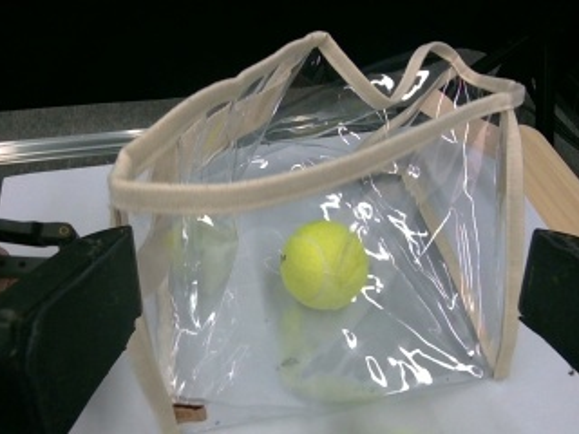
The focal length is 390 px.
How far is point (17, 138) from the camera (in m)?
1.217
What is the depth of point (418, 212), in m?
0.376
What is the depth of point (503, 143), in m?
0.233
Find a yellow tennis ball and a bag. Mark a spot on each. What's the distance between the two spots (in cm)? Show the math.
Yellow tennis ball: at (324, 264), depth ≈ 27.4 cm
Bag: at (418, 299), depth ≈ 32.9 cm
Offset across the image ≈ 9.0 cm
Depth offset = 32.9 - 27.4 = 5.5 cm
Total distance = sqrt(offset across the image^2 + depth offset^2) = sqrt(9.0^2 + 5.5^2) = 10.5 cm
